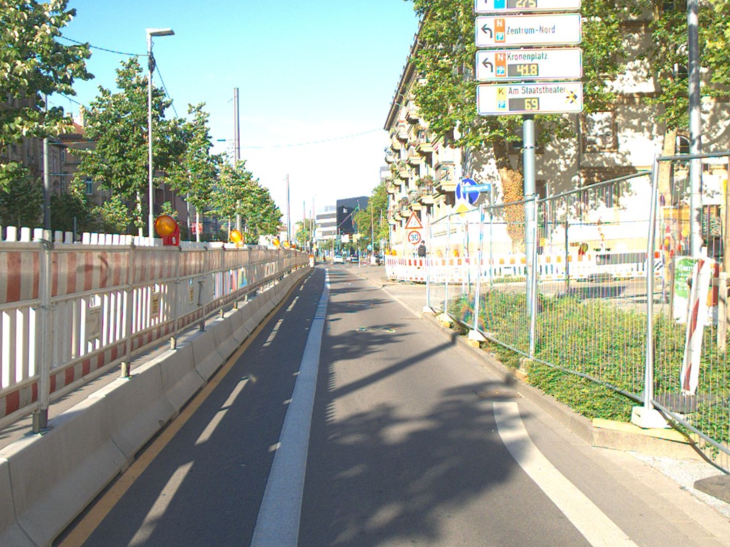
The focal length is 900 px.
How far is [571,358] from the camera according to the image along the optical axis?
31.3 feet

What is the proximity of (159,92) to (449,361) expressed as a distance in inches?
491

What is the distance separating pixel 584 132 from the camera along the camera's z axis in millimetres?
41232

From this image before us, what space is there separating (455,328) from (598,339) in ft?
23.2

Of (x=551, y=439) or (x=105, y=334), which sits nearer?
(x=105, y=334)

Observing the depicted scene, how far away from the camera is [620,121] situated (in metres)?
41.3

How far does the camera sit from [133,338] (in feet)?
24.3

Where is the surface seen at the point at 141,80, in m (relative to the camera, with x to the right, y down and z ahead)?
(-5.51, -4.54, 21.96)

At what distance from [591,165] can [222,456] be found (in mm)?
36804

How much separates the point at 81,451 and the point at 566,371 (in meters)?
5.35

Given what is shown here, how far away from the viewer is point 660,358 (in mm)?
8346

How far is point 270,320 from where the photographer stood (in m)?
20.1

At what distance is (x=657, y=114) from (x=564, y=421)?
35272 millimetres

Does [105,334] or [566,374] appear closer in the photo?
[105,334]

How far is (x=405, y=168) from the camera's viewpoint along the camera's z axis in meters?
78.9

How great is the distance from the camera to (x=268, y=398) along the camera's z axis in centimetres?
959

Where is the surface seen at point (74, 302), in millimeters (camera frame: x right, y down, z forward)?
(-1837, 174, 5654)

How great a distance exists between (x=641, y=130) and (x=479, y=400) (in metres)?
34.5

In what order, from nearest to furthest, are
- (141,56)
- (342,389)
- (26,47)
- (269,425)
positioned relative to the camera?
(269,425), (342,389), (26,47), (141,56)

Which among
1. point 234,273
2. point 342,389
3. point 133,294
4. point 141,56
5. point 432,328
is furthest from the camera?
point 141,56

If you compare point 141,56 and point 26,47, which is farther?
point 141,56

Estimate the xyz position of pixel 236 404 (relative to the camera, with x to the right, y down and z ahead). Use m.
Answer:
(-1.34, 1.30, 9.36)

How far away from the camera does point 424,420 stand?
27.7ft
